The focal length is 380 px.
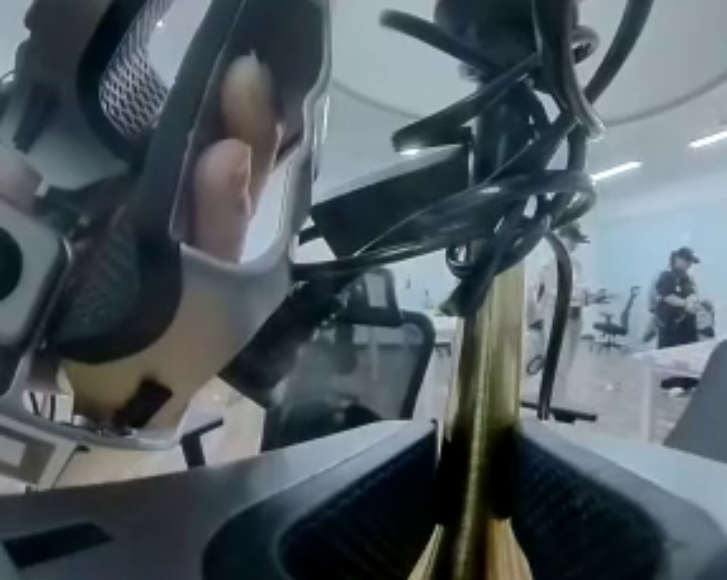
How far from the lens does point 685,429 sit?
72.4 cm

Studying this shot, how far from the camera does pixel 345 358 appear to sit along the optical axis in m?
1.130

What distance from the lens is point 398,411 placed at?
106.8 centimetres

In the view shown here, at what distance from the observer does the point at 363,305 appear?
1.127m

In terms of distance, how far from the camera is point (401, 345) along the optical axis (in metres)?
1.088

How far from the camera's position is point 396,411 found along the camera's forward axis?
42.13 inches

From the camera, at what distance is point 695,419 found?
694mm

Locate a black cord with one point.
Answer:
(550,79)
